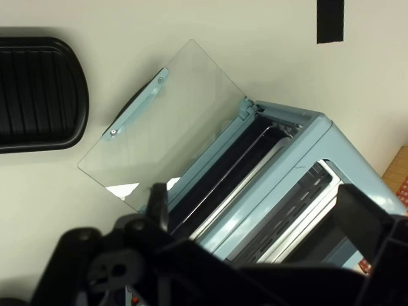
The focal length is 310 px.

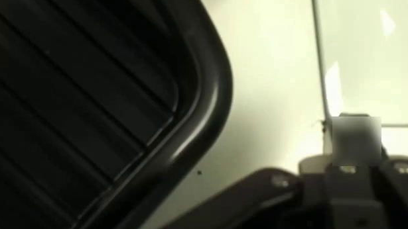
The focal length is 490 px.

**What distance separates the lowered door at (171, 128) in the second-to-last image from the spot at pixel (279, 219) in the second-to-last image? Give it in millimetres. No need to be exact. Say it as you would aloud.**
Two hundred twenty millimetres

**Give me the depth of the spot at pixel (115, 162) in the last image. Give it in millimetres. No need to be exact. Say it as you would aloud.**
One hundred eighty-seven millimetres

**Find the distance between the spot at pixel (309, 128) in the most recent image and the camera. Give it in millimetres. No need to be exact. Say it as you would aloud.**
Two hundred seven millimetres

